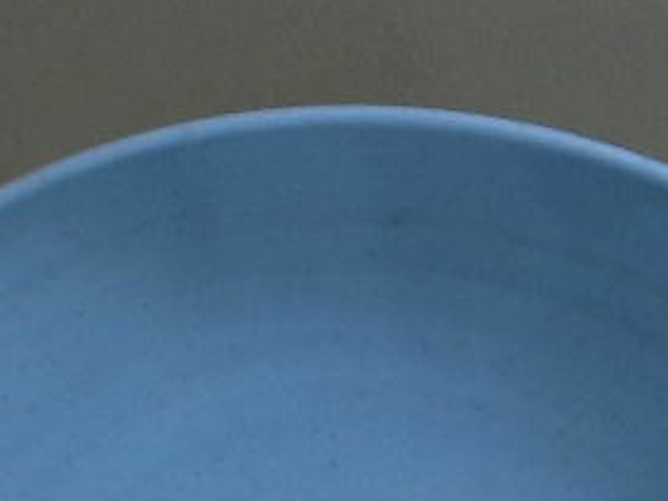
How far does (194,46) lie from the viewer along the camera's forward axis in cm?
18.4

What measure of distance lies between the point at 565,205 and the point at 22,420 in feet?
0.29

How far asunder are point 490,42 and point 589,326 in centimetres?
4.7

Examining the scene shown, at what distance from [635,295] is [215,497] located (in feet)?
0.24

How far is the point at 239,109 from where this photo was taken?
18.2 cm

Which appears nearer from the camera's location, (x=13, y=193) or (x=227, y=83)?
(x=13, y=193)

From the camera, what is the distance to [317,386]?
0.574 feet

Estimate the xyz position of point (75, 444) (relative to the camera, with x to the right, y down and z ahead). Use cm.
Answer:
(-4.1, 3.1, 17.7)

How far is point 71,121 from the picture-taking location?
0.19 metres

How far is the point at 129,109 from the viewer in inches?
7.30

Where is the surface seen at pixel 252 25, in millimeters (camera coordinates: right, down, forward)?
(-13, -36, 182)

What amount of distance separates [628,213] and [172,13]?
8.1cm

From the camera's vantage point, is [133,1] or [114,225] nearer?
[114,225]

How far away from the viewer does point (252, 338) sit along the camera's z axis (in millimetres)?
174

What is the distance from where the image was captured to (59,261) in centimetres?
16.5

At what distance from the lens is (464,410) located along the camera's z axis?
172 millimetres

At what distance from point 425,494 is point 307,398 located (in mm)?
24

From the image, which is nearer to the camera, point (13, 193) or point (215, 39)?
point (13, 193)

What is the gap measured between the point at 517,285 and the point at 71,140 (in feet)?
0.26

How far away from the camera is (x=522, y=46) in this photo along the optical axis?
0.18 meters

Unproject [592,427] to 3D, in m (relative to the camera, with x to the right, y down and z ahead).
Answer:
(0.039, 0.027, 0.169)
